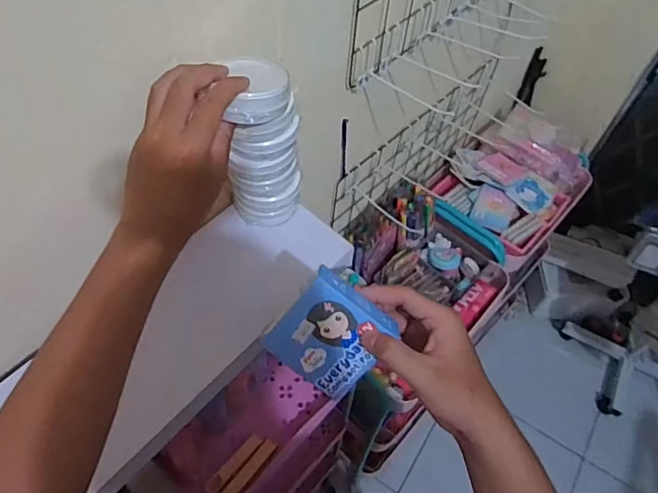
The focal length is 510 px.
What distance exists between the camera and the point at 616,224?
1627mm

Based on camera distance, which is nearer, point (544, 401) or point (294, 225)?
point (294, 225)

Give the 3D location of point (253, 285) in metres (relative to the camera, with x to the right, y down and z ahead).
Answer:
(-0.105, 0.052, 0.690)

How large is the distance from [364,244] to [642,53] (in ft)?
2.742

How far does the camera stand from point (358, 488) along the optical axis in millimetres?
1387

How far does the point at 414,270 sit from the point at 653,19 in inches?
31.48

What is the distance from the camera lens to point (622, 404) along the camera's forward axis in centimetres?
157.0

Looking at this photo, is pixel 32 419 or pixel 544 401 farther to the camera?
pixel 544 401

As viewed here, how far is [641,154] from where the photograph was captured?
1465 mm

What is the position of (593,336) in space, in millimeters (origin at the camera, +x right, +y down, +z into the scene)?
(830, 282, 1670)

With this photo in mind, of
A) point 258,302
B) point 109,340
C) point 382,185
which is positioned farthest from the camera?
point 382,185

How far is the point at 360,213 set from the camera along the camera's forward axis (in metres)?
0.990

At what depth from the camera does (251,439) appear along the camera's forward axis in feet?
2.280

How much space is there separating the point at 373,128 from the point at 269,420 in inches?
18.91

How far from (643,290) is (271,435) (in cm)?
134.0

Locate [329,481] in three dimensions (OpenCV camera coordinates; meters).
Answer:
(-0.004, 0.625, 1.381)

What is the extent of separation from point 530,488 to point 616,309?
1.502m

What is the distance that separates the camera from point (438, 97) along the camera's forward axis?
943 mm

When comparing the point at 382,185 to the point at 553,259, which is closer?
the point at 382,185

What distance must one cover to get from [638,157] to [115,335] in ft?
5.053

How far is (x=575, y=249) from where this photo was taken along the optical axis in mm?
1562

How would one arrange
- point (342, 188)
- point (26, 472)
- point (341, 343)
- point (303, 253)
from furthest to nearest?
point (342, 188), point (303, 253), point (341, 343), point (26, 472)

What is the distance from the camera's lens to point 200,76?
0.403m
